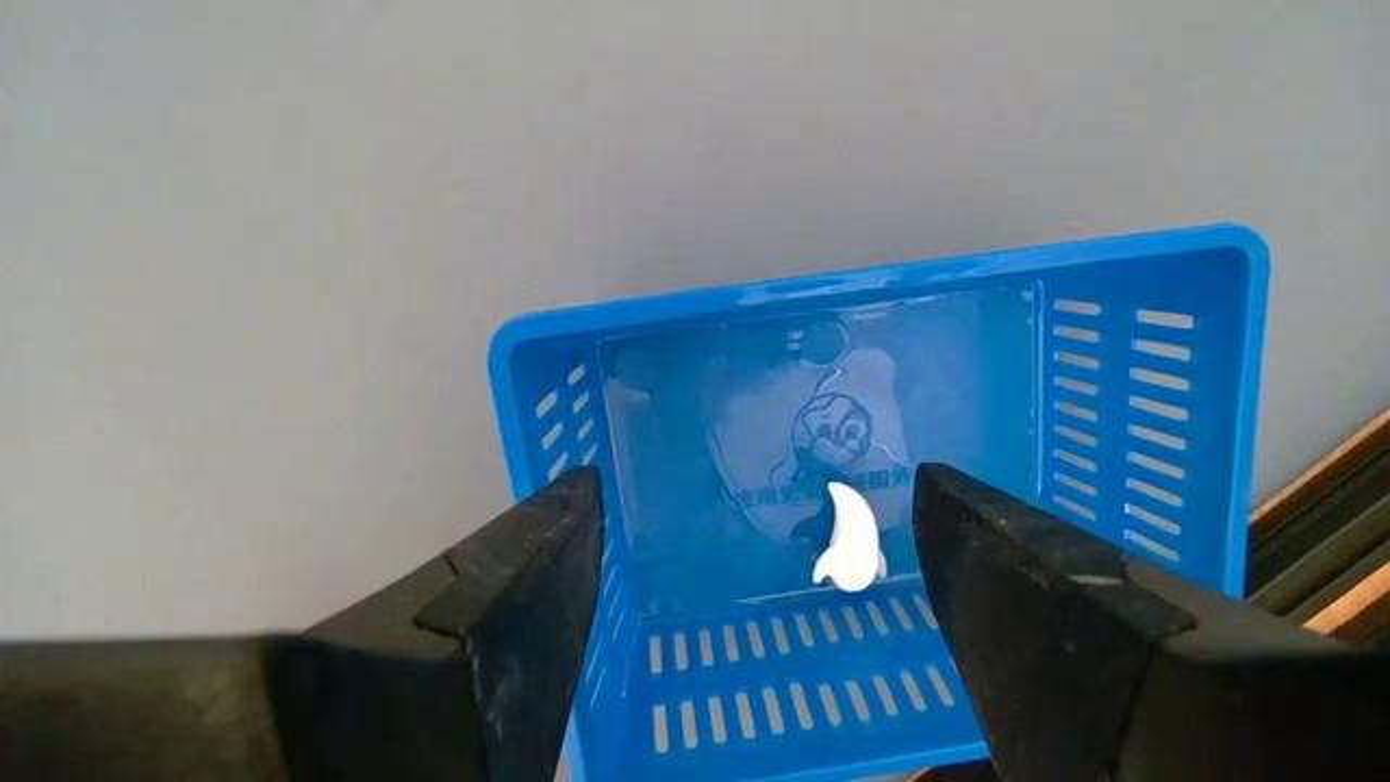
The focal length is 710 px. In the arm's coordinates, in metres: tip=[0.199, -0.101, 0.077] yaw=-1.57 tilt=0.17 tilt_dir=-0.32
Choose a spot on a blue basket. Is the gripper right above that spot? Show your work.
Blue basket: pixel (1045, 366)
Going straight down, the gripper lands at: (709, 398)
Offset right in the image ≈ 0.094 m
Offset up in the image ≈ 0.008 m
Image right, in the arm's axes = (cos(yaw), sin(yaw)) = (cos(-1.57), sin(-1.57)) = (0.001, -1.000)
Image up, in the arm's axes = (-sin(yaw), cos(yaw)) = (1.000, 0.001)
Move = offset right · image right + offset up · image up = 0.094 · (0.001, -1.000) + 0.008 · (1.000, 0.001) = (0.008, -0.094) m
Goal = tip + move = (0.199, -0.101) + (0.008, -0.094) = (0.207, -0.195) m
Distance to move = √(0.008² + (-0.094)²) = 0.094 m
Lined up (within 0.02 m)? 0.094 ≥ 0.02, so no
